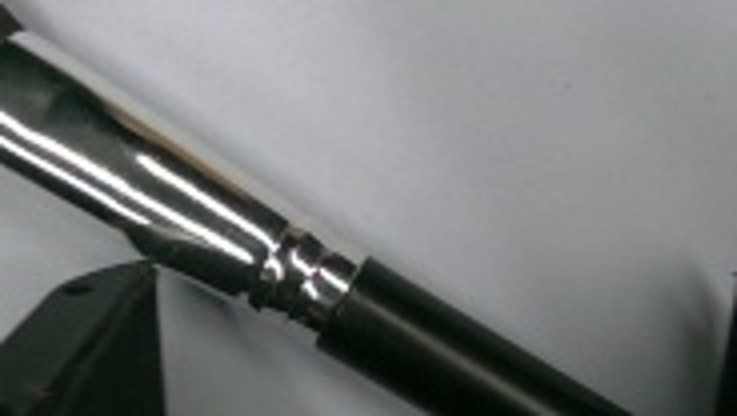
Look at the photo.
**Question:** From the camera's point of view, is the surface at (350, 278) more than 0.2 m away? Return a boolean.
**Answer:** False

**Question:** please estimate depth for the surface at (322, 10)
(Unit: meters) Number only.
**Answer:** 0.106

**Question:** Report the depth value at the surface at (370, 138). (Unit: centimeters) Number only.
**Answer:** 10.5

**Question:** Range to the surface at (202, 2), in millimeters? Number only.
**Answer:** 106

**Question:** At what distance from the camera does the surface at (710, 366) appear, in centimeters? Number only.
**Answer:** 10.4

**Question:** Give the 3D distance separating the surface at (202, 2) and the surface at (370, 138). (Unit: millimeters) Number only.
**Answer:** 26

